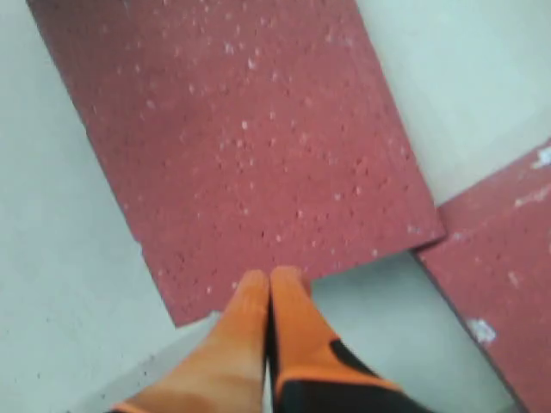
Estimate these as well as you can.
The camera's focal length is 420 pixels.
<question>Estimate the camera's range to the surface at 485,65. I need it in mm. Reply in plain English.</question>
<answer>Measured from the camera, the surface at 485,65 is 202mm away.</answer>
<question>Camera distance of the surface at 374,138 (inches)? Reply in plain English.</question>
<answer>The surface at 374,138 has a depth from the camera of 6.4in.</answer>
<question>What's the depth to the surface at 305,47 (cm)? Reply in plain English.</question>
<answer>Measured from the camera, the surface at 305,47 is 16.1cm away.</answer>
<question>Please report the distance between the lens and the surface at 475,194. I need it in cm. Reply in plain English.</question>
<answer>The z-distance from the camera to the surface at 475,194 is 19.4cm.</answer>
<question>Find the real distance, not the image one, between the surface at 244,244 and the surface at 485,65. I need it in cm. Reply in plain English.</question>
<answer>Going straight from the surface at 244,244 to the surface at 485,65 covers 14.1cm.</answer>
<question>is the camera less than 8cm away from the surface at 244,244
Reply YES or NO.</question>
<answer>NO.</answer>
